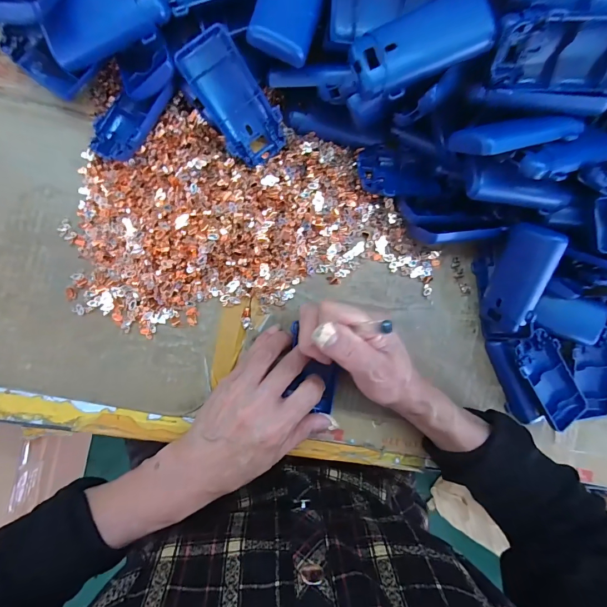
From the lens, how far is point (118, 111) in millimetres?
291

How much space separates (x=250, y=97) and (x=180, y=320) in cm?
19.5

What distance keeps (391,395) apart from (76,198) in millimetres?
300

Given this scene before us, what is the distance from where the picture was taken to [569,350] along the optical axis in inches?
13.15

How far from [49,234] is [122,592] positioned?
0.267m

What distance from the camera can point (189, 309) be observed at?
0.297 meters

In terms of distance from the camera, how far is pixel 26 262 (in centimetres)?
28.6

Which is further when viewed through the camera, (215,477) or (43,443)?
(43,443)

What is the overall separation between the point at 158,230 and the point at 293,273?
118 mm

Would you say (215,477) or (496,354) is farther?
(496,354)

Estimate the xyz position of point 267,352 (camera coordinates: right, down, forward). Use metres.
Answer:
(-0.029, 0.039, 0.274)

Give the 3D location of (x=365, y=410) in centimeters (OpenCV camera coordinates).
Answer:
(5.8, 10.1, 32.0)

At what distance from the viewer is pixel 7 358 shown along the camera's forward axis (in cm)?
27.9

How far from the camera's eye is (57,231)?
0.289 metres

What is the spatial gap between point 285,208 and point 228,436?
193mm

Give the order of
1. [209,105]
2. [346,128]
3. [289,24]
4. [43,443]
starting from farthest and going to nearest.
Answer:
[43,443], [346,128], [209,105], [289,24]

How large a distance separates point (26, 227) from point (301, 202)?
0.756ft

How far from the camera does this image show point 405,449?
32.6 centimetres

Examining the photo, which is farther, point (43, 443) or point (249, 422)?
point (43, 443)

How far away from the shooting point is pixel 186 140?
0.297 metres

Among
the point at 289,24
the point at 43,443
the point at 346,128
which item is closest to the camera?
the point at 289,24

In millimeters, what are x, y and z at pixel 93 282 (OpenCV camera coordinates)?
(-177, -17, 291)

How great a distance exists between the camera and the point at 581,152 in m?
0.253
